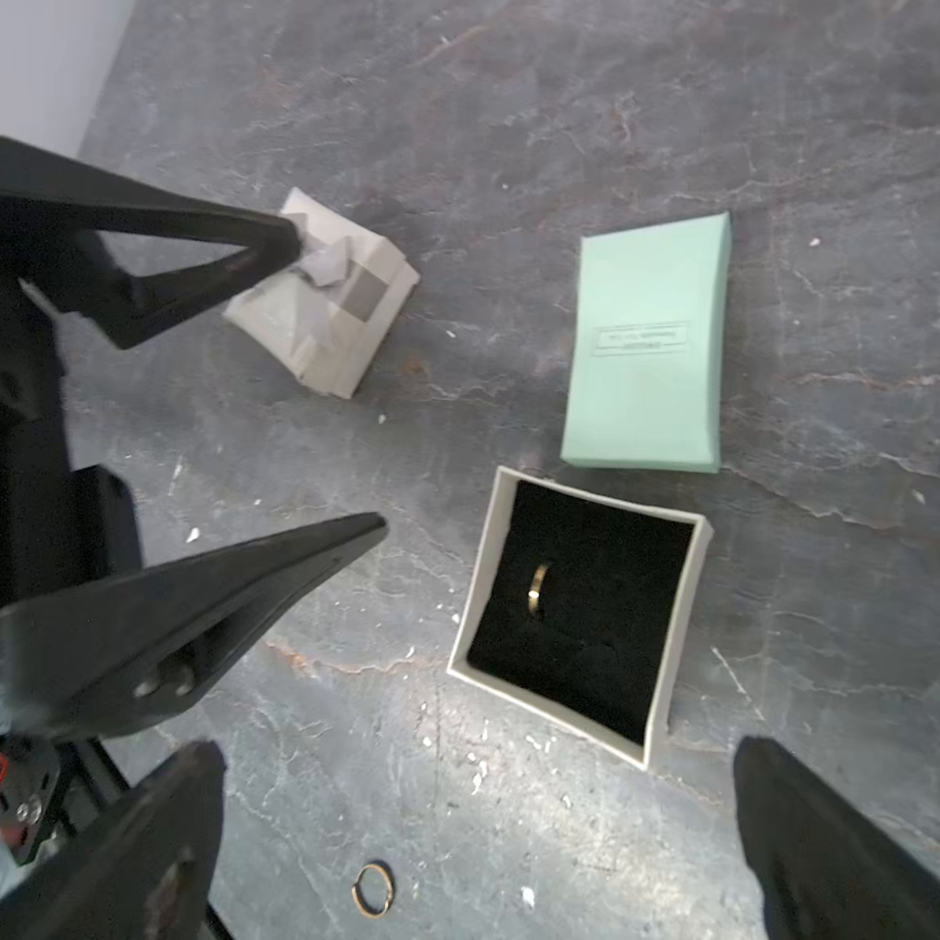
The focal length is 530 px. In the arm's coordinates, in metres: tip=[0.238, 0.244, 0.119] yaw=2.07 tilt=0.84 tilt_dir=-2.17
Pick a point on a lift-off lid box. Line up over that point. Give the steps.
Lift-off lid box: pixel (679, 616)
Where the gripper would land: (610, 700)
Gap right in the picture ≈ 0.025 m
Gap up in the picture ≈ 0.024 m
Picture right, in the arm's axes = (cos(yaw), sin(yaw)) = (cos(2.07), sin(2.07)) = (-0.479, 0.878)
Picture up, in the arm's axes = (-sin(yaw), cos(yaw)) = (-0.878, -0.479)
Move = gap right · picture right + gap up · picture up = 0.025 · (-0.479, 0.878) + 0.024 · (-0.878, -0.479) = (-0.033, 0.010) m
Target = tip + move = (0.238, 0.244) + (-0.033, 0.010) = (0.205, 0.254) m
Distance to move = √((-0.033)² + 0.010²) = 0.034 m
Lined up to begin with (within 0.02 m)? 0.034 ≥ 0.02, so no
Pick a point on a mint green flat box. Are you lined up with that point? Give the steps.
Mint green flat box: pixel (645, 346)
Where the gripper would land: (610, 700)
Gap right in the picture ≈ 0.021 m
Gap up in the picture ≈ 0.108 m
Picture right, in the arm's axes = (cos(yaw), sin(yaw)) = (cos(2.07), sin(2.07)) = (-0.479, 0.878)
Picture up, in the arm's axes = (-sin(yaw), cos(yaw)) = (-0.878, -0.479)
Move = gap right · picture right + gap up · picture up = 0.021 · (-0.479, 0.878) + 0.108 · (-0.878, -0.479) = (-0.105, -0.033) m
Target = tip + move = (0.238, 0.244) + (-0.105, -0.033) = (0.133, 0.211) m
Distance to move = √((-0.105)² + (-0.033)²) = 0.110 m
Lined up (within 0.02 m)? 0.110 ≥ 0.02, so no
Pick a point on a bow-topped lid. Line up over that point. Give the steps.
Bow-topped lid: pixel (346, 322)
Where the gripper would land: (610, 700)
Gap right in the picture ≈ -0.113 m
Gap up in the picture ≈ 0.149 m
Picture right, in the arm's axes = (cos(yaw), sin(yaw)) = (cos(2.07), sin(2.07)) = (-0.479, 0.878)
Picture up, in the arm's axes = (-sin(yaw), cos(yaw)) = (-0.878, -0.479)
Move = gap right · picture right + gap up · picture up = -0.113 · (-0.479, 0.878) + 0.149 · (-0.878, -0.479) = (-0.077, -0.171) m
Target = tip + move = (0.238, 0.244) + (-0.077, -0.171) = (0.161, 0.073) m
Distance to move = √((-0.077)² + (-0.171)²) = 0.188 m
Lined up to begin with (within 0.02 m)? 0.188 ≥ 0.02, so no
